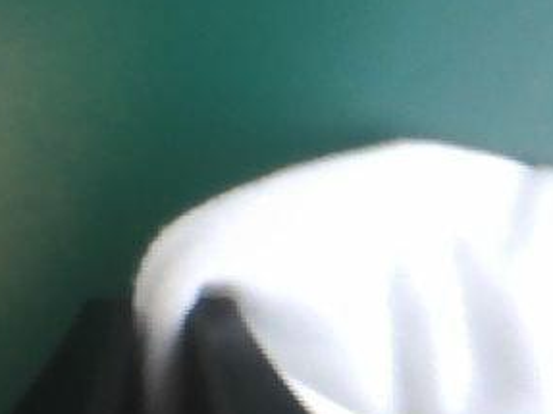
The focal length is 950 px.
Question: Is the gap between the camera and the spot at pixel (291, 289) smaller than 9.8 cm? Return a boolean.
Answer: false

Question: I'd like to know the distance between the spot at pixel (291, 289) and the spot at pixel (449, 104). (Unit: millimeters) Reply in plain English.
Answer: Straight-line distance, the spot at pixel (291, 289) to the spot at pixel (449, 104): 40 mm.

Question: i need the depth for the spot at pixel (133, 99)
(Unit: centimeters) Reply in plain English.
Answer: The distance from the camera to the spot at pixel (133, 99) is 14.2 cm.

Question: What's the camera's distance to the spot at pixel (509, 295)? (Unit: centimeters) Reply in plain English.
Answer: In this image, the depth of the spot at pixel (509, 295) is roughly 14.2 cm.

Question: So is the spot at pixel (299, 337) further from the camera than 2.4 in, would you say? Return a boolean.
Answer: true

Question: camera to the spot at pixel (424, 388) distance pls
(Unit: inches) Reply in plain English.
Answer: Looking through the camera, the spot at pixel (424, 388) is about 5.5 in away.

